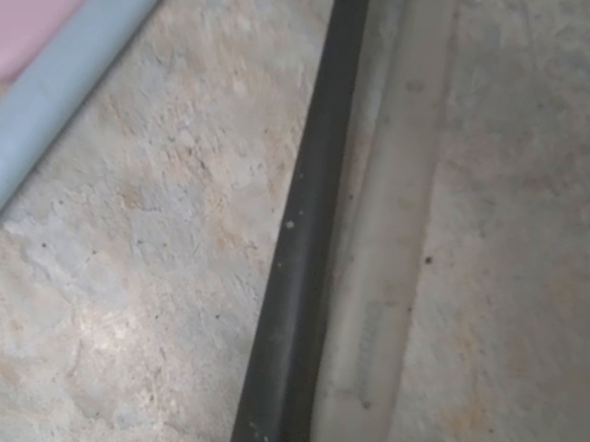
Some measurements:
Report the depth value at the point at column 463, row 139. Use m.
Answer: 0.100 m
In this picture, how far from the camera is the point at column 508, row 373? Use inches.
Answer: 3.8 in
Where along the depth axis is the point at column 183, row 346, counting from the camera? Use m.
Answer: 0.097 m
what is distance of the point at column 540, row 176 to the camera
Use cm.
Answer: 10.0 cm
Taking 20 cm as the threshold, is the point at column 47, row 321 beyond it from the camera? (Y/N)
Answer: N
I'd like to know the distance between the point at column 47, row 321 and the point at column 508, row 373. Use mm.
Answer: 106 mm
